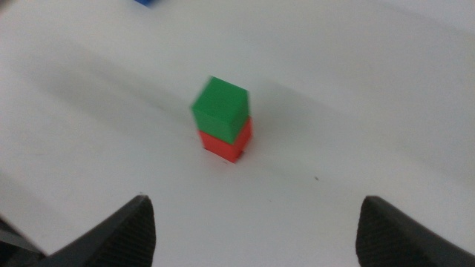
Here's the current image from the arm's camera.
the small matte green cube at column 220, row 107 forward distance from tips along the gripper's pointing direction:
10.6 in
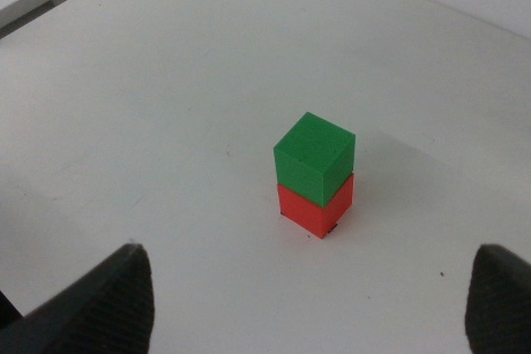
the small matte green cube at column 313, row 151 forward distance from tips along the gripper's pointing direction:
11.7 in
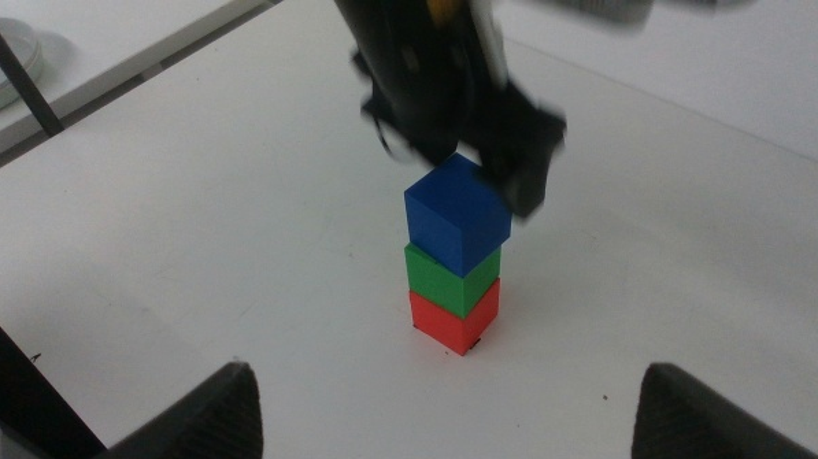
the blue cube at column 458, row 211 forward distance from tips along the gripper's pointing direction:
10.2 in
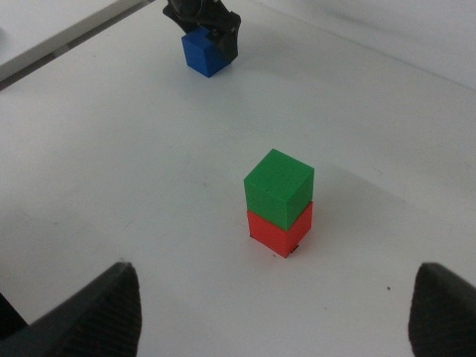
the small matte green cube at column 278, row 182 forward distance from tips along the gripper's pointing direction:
11.7 in
